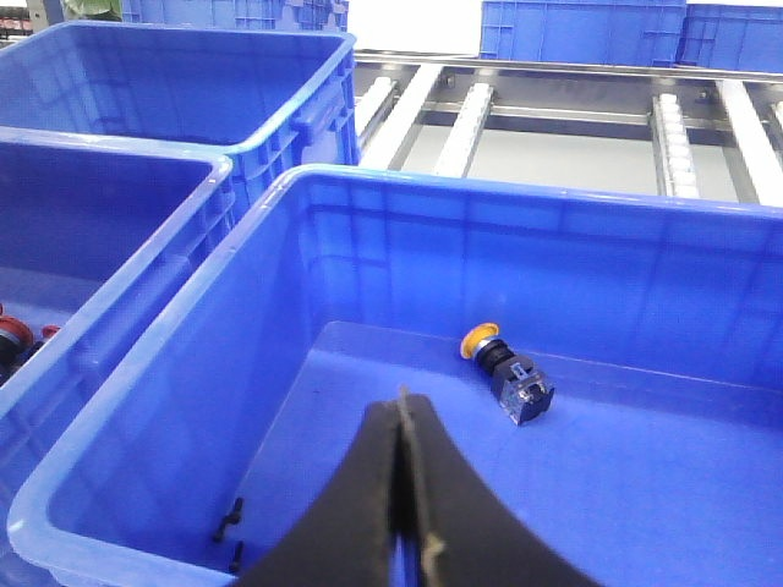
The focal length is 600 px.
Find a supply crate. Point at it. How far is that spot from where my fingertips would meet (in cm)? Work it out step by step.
Where the fingertips would meet: at (403, 444), depth ≈ 11.7 cm
Supply crate: at (569, 31), depth ≈ 132.9 cm
Forward = object depth - fingertip depth = 132.9 - 11.7 = 121.2 cm
Right of the fingertips ≈ 39.4 cm
Down from the fingertips ≈ -57.5 cm
Straight-line distance = √(forward² + right² + down²) = √(121.2² + 39.4² + (-57.5)²) = 139.8 cm
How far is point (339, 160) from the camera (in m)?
0.73
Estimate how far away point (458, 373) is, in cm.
50.9
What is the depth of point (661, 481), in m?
0.42
